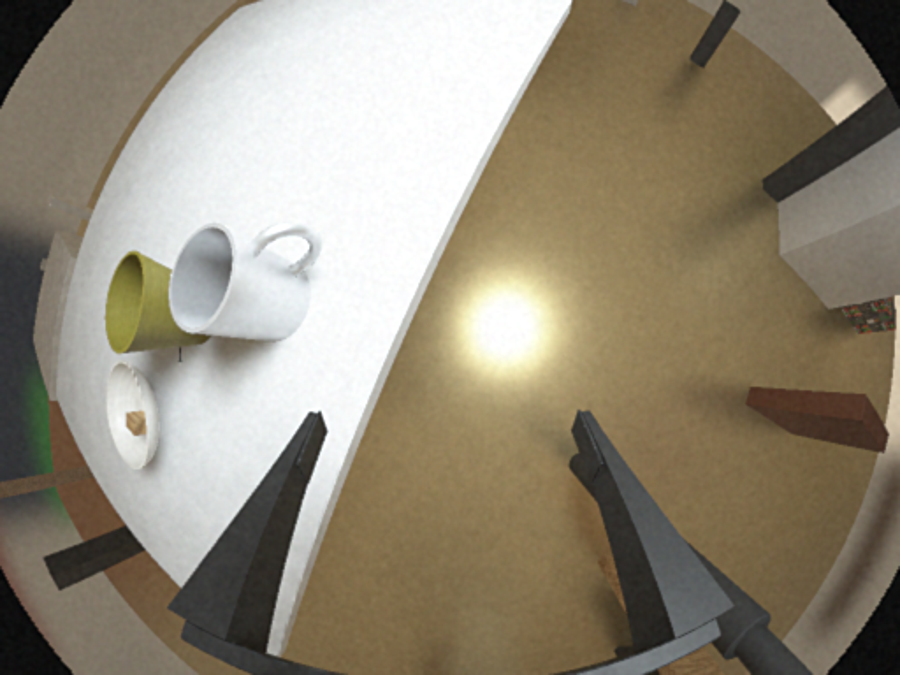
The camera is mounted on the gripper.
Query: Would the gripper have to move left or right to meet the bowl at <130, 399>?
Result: left
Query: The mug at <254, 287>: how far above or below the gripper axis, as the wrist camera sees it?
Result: 0.028 m up
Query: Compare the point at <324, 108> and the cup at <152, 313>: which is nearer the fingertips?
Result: the cup at <152, 313>
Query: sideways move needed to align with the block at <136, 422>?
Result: 0.343 m left
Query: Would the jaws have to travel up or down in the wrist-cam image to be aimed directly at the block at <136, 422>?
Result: down
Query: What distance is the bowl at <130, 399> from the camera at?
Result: 0.239 m
